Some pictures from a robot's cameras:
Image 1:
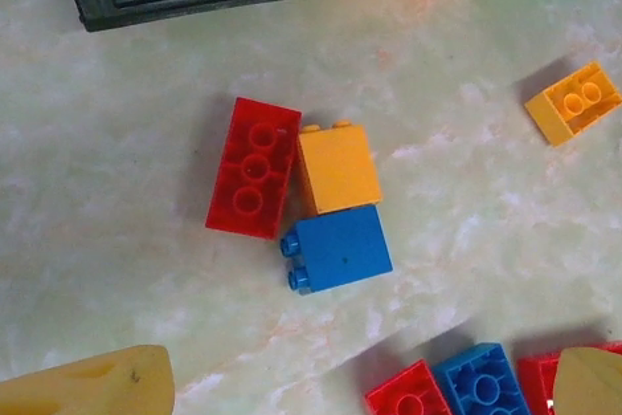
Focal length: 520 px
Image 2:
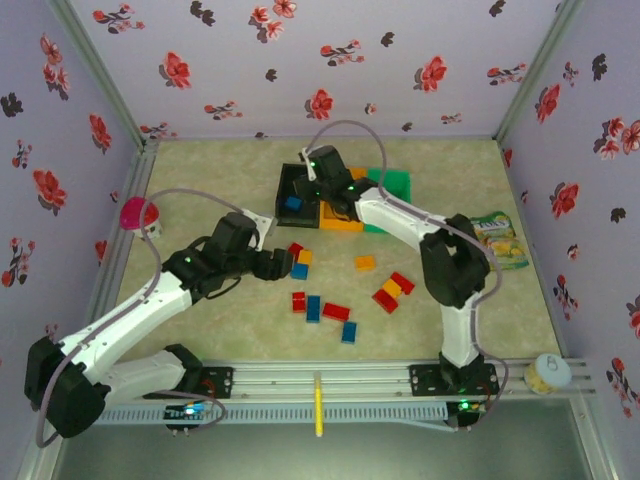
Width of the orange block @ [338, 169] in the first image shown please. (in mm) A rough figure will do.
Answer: 35
